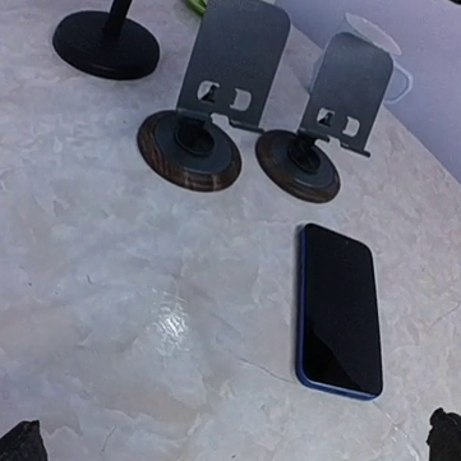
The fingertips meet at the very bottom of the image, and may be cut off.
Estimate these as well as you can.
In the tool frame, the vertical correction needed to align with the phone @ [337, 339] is 5.0in down.
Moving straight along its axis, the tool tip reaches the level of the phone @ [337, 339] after 7.3in.
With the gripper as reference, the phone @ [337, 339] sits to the right.
